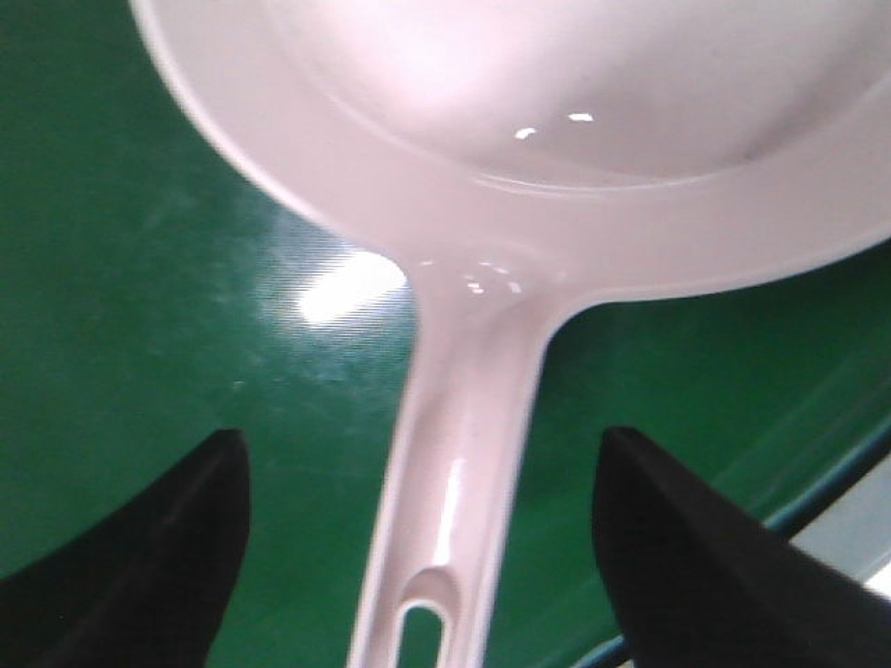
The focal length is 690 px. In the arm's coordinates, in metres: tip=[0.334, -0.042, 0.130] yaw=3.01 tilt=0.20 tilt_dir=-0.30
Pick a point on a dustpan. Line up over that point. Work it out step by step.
Dustpan: pixel (460, 472)
Where the gripper would land: (454, 386)
Offset right in the image ≈ 0.003 m
Offset up in the image ≈ -0.020 m
Image right, in the arm's axes = (cos(yaw), sin(yaw)) = (cos(3.01), sin(3.01)) = (-0.991, 0.131)
Image up, in the arm's axes = (-sin(yaw), cos(yaw)) = (-0.131, -0.991)
Move = offset right × image right + offset up × image up = 0.003 × (-0.991, 0.131) + (-0.020) × (-0.131, -0.991) = (0.000, 0.020) m
Target = tip + move = (0.334, -0.042) + (0.000, 0.020) = (0.334, -0.022) m
Distance to move = √(0.000² + 0.020²) = 0.02000 m
Already lined up (within 0.02 m)? 0.02000 ≥ 0.02, so no
